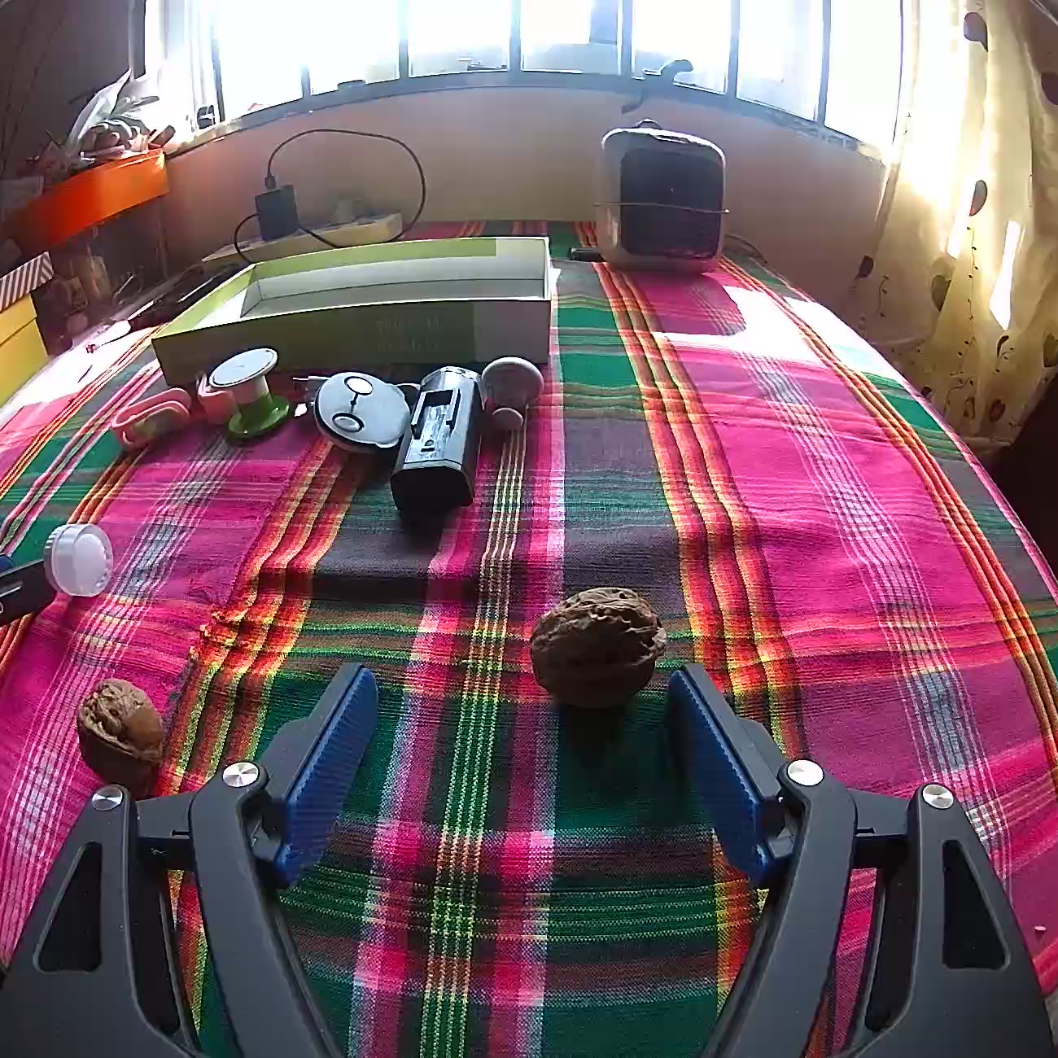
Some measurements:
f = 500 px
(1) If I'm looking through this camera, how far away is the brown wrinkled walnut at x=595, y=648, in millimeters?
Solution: Maybe 107 mm.
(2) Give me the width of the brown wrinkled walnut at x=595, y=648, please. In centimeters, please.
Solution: Around 3.0 cm across.
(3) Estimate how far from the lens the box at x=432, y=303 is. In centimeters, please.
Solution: About 22.3 cm from the camera.
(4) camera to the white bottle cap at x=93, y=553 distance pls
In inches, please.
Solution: Around 5.5 in.
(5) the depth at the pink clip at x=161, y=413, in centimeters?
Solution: 20.3 cm, roughly.
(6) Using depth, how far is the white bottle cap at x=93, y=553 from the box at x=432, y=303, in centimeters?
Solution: Roughly 18.9 cm in a straight line.
